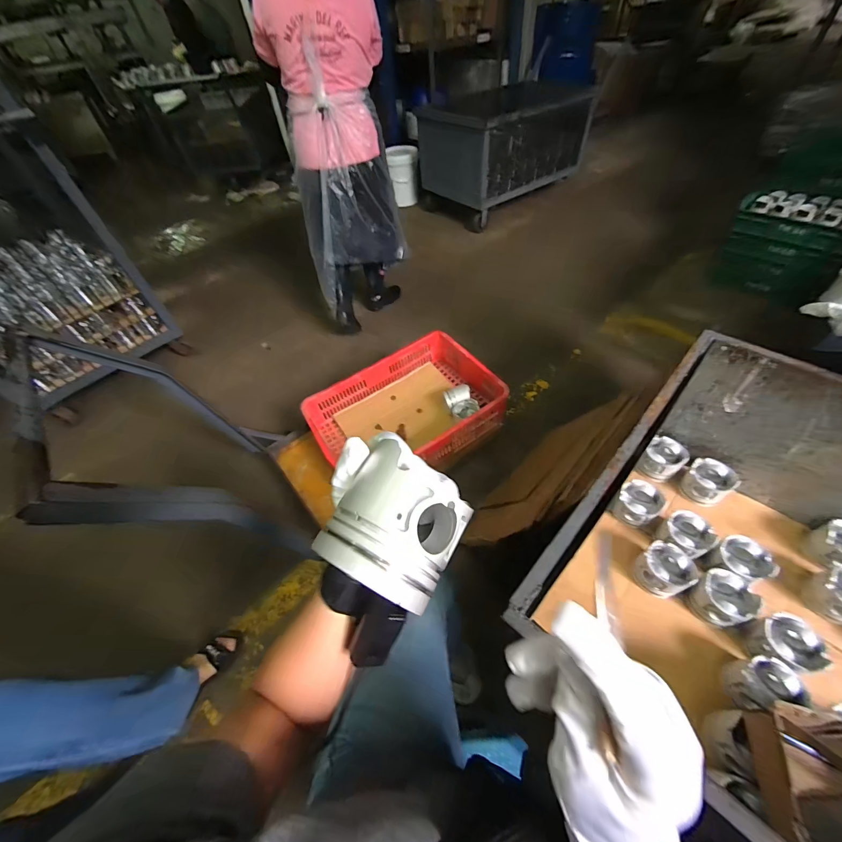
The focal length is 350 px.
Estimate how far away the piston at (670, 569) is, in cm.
75.9
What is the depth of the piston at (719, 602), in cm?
71.7
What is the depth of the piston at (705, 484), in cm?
85.9
